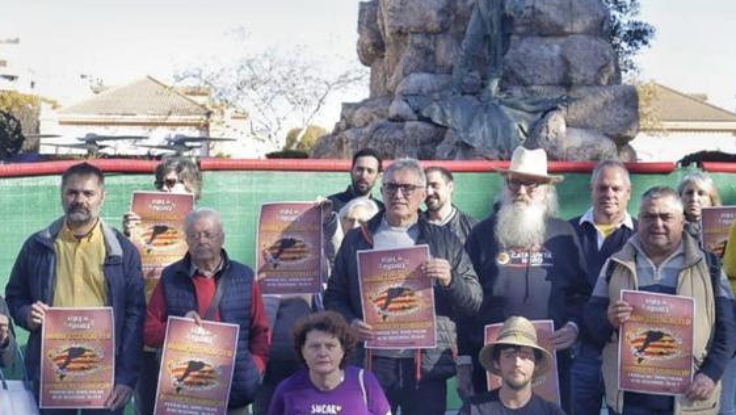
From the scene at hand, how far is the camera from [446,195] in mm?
6218

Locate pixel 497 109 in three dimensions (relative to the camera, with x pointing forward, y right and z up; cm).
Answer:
(1712, 172, 130)

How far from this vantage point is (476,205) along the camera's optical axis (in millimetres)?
9570

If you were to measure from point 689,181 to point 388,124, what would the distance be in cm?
1067

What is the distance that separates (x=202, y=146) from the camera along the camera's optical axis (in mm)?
42193

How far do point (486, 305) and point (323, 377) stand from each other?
1.25 m

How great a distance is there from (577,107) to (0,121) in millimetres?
28225

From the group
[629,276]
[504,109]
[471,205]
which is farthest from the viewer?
[504,109]

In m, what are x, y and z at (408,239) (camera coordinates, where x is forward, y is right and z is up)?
(6.07, 0.19, -0.15)

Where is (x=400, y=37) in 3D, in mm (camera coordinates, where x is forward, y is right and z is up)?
(18827, 480, 2481)

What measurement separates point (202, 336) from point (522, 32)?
13.2m

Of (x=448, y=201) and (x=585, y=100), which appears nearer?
(x=448, y=201)

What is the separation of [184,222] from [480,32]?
11.8 meters

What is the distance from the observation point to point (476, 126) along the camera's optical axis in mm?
16964

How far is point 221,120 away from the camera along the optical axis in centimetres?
5666

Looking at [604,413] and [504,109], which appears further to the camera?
[504,109]

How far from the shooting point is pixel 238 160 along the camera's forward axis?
9465 millimetres

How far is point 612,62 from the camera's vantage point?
18.5 metres

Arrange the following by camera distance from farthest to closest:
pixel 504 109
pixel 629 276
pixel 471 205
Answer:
pixel 504 109, pixel 471 205, pixel 629 276

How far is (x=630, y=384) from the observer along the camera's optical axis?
5668 millimetres

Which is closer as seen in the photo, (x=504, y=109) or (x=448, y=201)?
(x=448, y=201)

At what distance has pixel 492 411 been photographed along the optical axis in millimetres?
5073

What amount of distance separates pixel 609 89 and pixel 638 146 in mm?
52023
